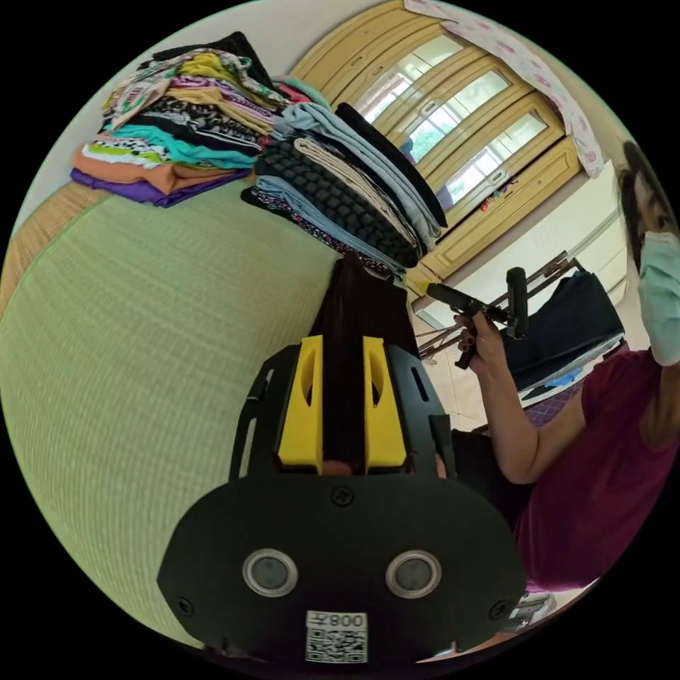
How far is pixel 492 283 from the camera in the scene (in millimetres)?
1640

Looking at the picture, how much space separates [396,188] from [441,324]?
2.198 metres

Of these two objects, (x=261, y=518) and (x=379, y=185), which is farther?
(x=379, y=185)

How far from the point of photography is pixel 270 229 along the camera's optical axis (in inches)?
15.94

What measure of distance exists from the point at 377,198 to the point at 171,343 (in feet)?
1.662

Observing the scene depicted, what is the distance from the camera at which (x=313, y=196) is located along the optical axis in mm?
383

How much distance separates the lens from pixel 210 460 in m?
0.165

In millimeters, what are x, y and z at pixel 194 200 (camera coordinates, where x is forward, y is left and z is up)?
(305, 343, 338)

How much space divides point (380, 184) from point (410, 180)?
0.076 m

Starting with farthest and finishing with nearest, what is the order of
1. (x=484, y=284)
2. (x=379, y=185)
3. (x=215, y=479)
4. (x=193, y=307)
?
(x=484, y=284) → (x=379, y=185) → (x=193, y=307) → (x=215, y=479)

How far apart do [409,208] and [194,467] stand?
0.637m

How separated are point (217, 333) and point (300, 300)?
6.42 inches

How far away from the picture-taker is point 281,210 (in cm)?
43.6

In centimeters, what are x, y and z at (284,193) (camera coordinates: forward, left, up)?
(38.6, 14.2, 37.2)

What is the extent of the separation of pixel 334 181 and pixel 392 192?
146mm

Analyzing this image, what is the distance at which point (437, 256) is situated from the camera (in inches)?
64.07

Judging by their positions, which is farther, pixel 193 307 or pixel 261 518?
pixel 193 307

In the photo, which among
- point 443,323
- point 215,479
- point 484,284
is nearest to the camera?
point 215,479

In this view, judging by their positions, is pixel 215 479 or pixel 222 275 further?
pixel 222 275

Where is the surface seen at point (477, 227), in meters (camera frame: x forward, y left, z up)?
(1.294, -1.157, 1.027)

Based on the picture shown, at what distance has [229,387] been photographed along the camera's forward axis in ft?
0.712

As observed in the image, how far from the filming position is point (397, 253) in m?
0.495

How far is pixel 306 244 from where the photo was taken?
1.476ft
